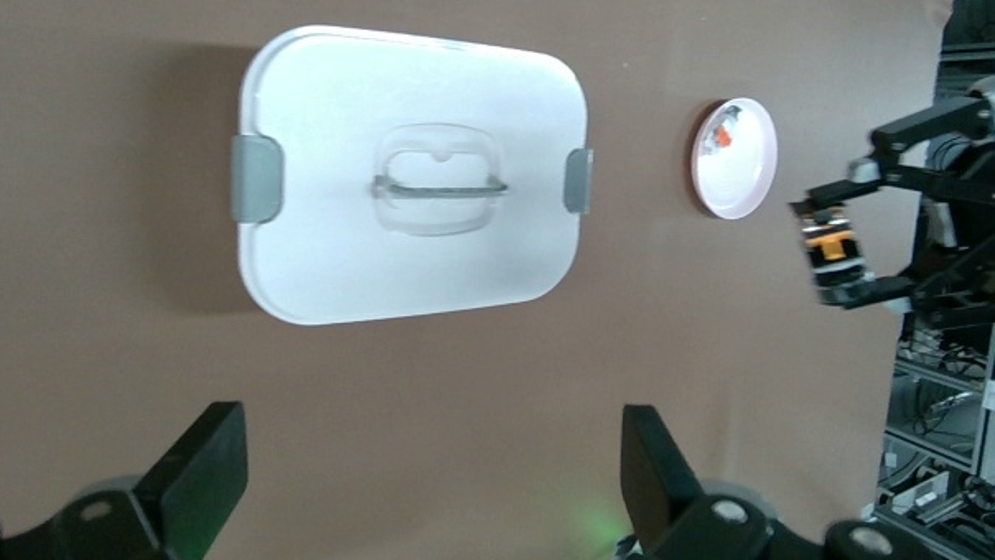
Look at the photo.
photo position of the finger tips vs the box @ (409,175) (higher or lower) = lower
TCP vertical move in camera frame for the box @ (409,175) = up
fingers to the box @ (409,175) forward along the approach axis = 381 millimeters
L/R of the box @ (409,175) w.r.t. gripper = left
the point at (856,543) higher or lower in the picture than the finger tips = lower
